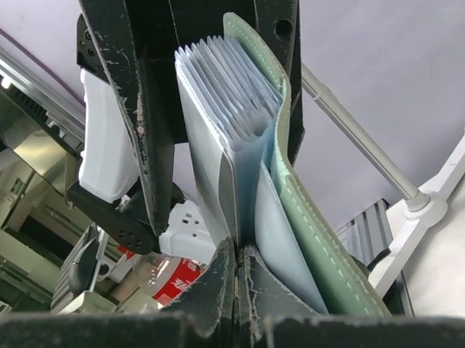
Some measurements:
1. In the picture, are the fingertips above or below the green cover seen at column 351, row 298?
above
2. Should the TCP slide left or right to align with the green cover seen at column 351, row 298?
right
